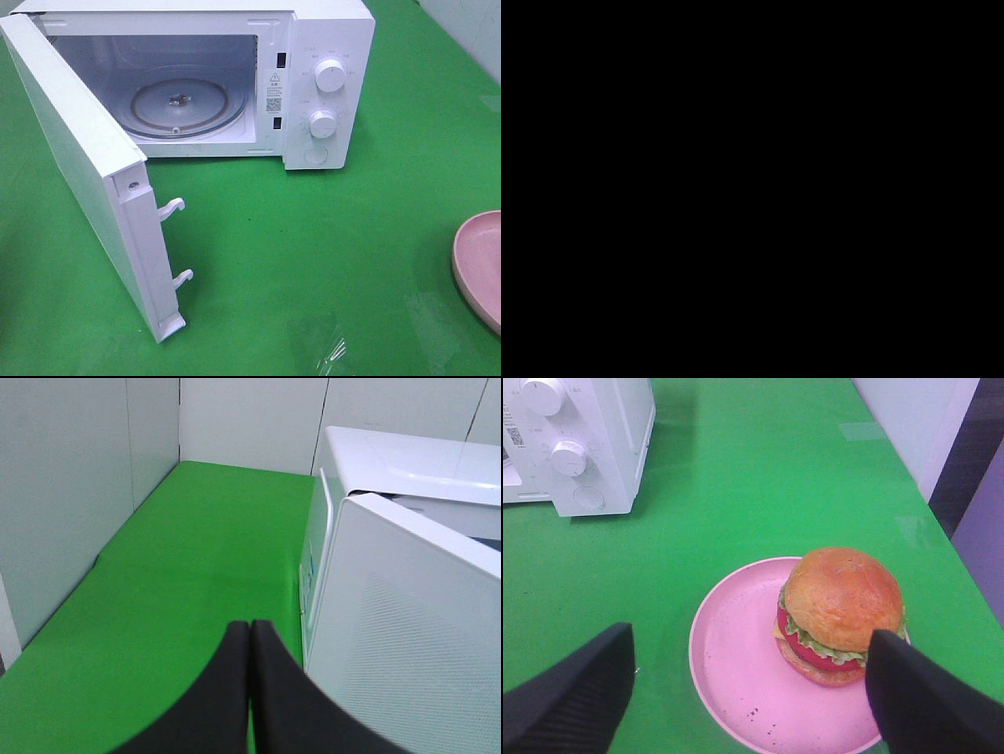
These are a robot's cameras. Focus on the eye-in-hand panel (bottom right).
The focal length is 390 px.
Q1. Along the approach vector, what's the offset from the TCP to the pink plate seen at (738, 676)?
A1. About 19.4 centimetres along the axis.

